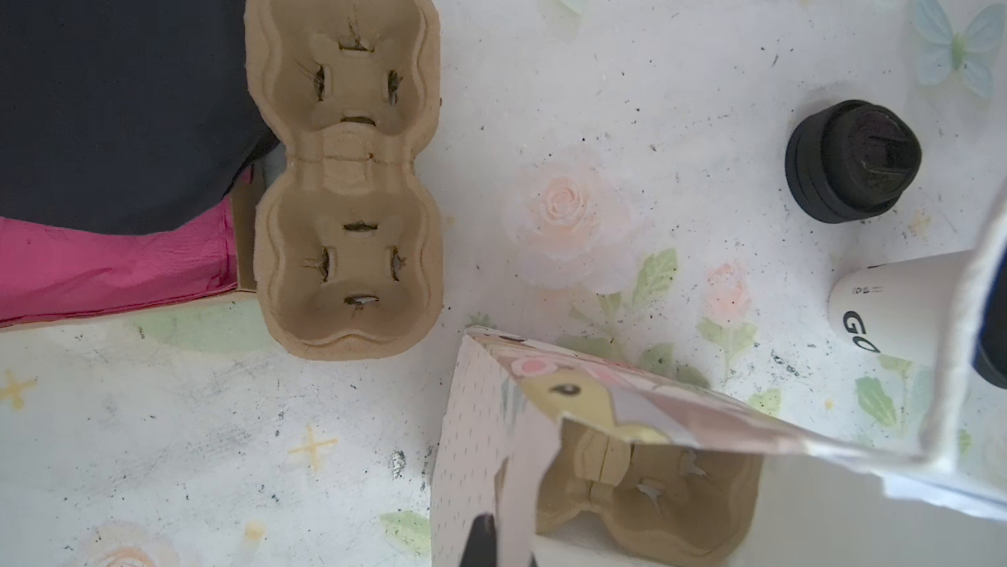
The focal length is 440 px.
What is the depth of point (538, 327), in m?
0.334
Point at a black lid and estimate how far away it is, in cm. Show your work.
Location: (852, 152)
Endpoints: (829, 108), (875, 215)
Size in pixels = sqrt((875 - 829)^2 + (215 - 108)^2) = 116 px
Real size: about 8.6 cm
Distance = focal length * real size / size in pixels = 440 * 8.6 / 116 = 32.6 cm
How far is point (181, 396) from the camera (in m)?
0.296
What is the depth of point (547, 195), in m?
0.338
